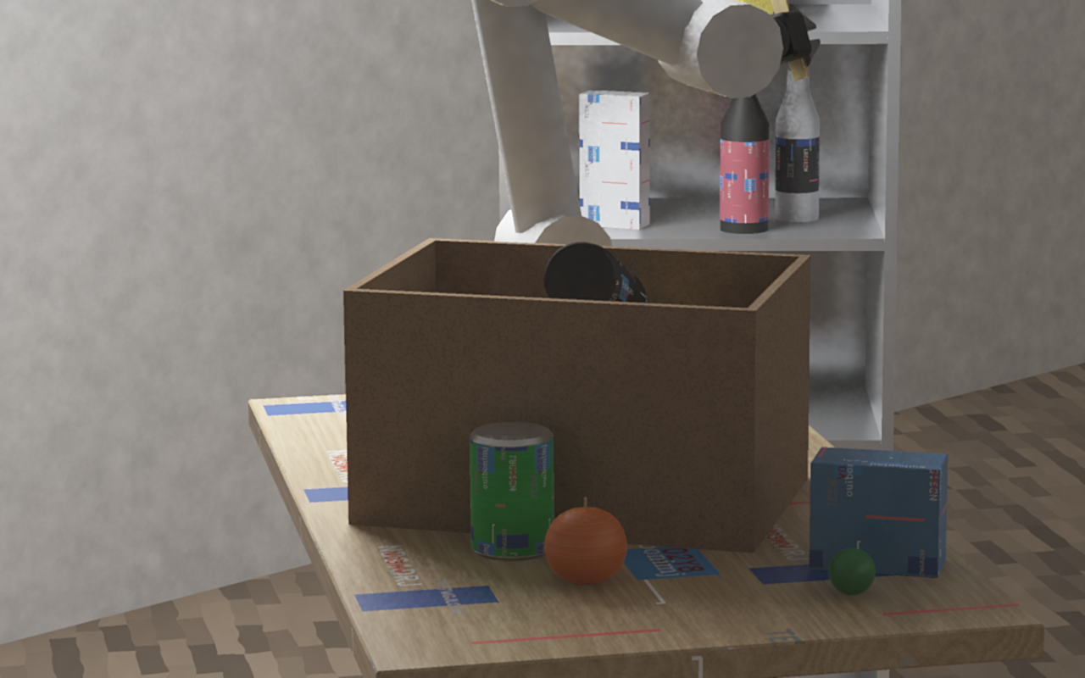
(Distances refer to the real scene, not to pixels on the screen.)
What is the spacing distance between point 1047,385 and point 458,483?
429.5 centimetres

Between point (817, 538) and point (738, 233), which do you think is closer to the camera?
point (817, 538)

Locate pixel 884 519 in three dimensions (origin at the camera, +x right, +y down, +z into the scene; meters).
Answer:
(0.295, 0.156, 2.696)

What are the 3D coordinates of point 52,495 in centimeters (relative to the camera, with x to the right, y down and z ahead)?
(-82.0, 26.2, 523.5)

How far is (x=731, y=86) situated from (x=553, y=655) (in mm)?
819

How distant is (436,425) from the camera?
2.830m

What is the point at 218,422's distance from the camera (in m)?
5.454

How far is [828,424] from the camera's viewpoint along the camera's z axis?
4306 mm

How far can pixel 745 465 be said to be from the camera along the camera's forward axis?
2.759 metres

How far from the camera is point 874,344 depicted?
434.6cm

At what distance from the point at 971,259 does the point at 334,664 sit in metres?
2.270

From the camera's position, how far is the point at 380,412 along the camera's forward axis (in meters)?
2.841

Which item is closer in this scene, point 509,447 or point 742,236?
point 509,447

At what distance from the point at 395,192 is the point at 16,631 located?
1062 millimetres

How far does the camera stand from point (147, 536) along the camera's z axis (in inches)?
212.07

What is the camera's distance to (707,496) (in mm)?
2775

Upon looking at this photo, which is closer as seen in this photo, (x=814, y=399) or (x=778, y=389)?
(x=778, y=389)
